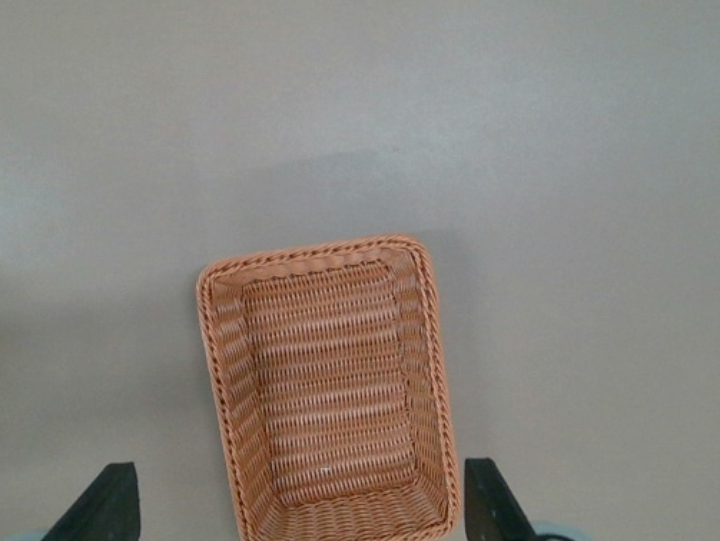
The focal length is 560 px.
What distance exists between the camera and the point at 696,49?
23.88 inches

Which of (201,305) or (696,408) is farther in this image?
(696,408)

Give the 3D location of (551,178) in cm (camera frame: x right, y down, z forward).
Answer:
(21.1, -10.2, 61.8)

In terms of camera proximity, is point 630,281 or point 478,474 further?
point 630,281

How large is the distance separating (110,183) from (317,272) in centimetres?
24.6

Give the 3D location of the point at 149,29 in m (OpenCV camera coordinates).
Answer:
(-0.225, -0.258, 0.579)

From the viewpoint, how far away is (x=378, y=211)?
61.3 cm

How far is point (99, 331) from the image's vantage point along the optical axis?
610 millimetres

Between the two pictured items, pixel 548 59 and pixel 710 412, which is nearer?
pixel 548 59

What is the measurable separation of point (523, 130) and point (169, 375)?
0.48 metres

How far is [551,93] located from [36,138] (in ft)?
1.85

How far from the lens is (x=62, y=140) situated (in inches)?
23.12

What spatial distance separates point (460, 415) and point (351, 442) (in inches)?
5.09

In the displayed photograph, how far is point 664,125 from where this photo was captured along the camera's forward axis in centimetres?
61.6

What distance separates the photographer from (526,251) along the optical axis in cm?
62.6

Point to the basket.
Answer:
(328, 390)

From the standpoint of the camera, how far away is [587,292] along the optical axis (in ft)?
2.08

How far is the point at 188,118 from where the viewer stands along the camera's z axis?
59.2cm
